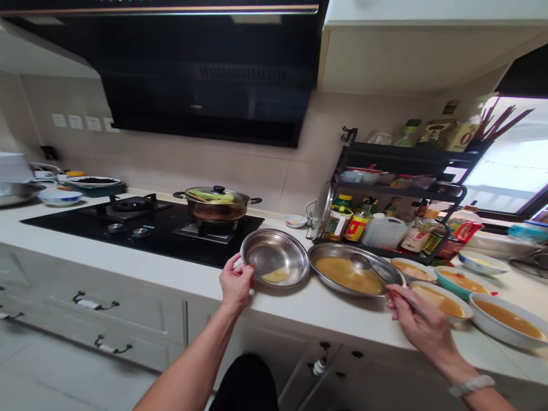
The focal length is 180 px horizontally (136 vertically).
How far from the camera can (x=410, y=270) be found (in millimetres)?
547

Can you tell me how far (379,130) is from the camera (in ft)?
2.063

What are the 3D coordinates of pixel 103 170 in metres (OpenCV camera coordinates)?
(-1.238, -0.332, 1.236)

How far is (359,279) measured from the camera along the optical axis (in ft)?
1.646

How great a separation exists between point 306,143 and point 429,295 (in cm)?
76.6

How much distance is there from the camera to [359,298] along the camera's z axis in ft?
1.481

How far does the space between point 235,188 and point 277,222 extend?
0.409 meters

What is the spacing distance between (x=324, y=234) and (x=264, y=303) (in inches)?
16.90

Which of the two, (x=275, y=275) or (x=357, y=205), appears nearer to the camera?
(x=275, y=275)

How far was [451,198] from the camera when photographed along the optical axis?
62.5cm

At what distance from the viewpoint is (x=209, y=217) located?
0.594m

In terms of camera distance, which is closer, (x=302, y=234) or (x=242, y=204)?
(x=242, y=204)

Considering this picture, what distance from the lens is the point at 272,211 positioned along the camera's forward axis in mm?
937

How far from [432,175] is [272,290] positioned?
0.816 m

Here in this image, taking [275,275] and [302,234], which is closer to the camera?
[275,275]

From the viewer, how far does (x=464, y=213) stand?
67.5 cm

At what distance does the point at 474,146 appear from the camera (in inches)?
23.99

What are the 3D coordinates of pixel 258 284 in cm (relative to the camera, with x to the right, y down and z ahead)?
(-4.0, 26.4, 44.0)

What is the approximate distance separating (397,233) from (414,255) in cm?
12.2

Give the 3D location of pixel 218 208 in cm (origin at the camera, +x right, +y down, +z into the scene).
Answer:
(-19.3, 1.5, 60.4)

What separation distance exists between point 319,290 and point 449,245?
2.005 feet
